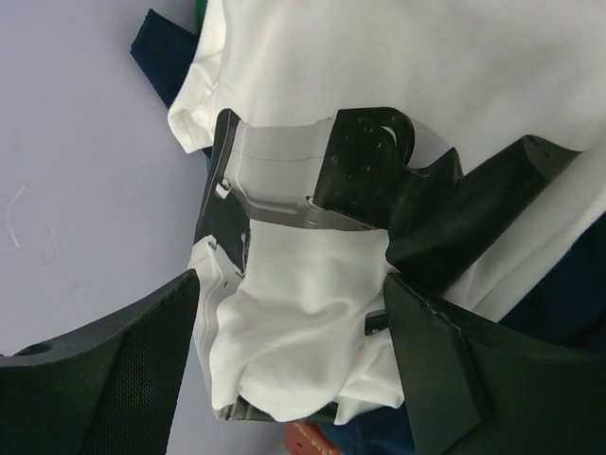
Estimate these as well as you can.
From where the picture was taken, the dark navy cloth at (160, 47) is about 18.6 cm away.
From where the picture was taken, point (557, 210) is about 9.8 cm away.
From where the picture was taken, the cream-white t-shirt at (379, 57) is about 11.4 cm away.
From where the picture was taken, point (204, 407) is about 30.9 cm away.
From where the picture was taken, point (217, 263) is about 18.2 cm away.
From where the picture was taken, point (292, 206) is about 14.0 cm away.
